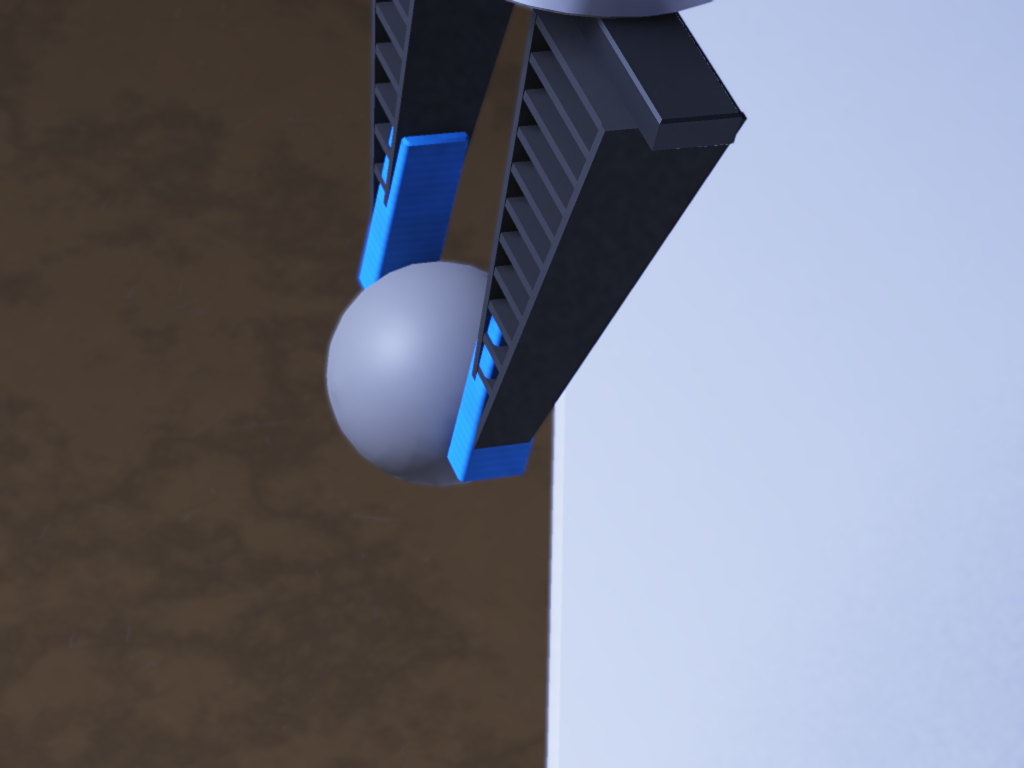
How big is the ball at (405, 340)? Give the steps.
True size ~ 3.7 cm
Endpoints: (394, 476), (412, 264)
Size in pixels = sqrt((412 - 394)**2 + (476 - 264)**2) = 213 px
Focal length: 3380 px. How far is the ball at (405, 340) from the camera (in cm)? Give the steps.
Depth = focal length * true size / size in pixels = 3380 * 3.7 / 213 = 58.7 cm
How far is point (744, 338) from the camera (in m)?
0.85
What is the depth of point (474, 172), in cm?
204.6
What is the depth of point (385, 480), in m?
1.84
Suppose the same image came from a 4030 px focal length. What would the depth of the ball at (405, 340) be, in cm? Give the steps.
Depth = focal length * true size / size in pixels = 4030 * 3.7 / 213 = 70.0 cm
